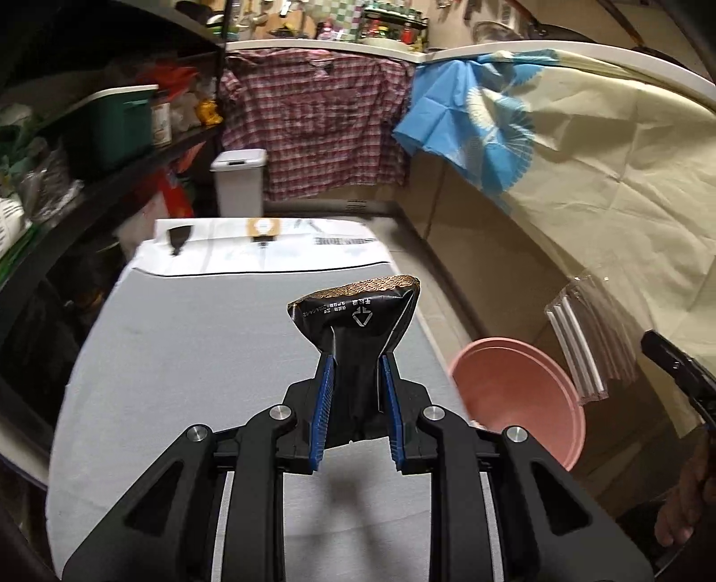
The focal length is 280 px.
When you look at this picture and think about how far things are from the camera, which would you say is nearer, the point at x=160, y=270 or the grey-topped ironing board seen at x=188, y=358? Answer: The grey-topped ironing board seen at x=188, y=358
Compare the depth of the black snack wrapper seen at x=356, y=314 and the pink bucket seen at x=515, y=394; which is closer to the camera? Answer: The black snack wrapper
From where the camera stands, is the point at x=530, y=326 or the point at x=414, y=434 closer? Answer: The point at x=414, y=434
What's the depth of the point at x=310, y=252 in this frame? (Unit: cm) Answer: 44.3 cm
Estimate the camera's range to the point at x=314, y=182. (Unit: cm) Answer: 112.1 cm
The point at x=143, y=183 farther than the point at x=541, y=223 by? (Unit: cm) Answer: 12.2 cm
